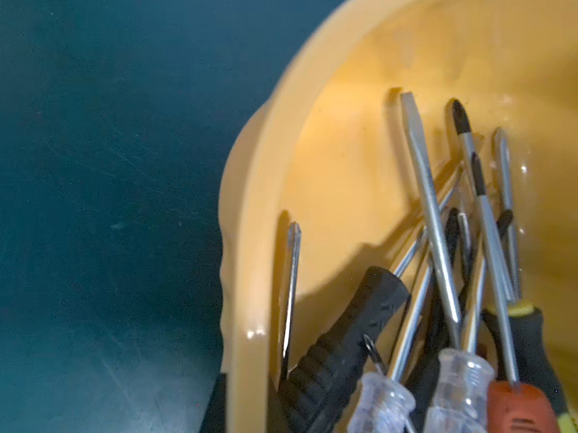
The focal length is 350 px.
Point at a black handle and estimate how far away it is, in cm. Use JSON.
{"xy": [318, 385], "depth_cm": 10.5}
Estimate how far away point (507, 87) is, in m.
0.129
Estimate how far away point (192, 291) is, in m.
0.154
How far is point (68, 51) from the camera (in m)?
0.159
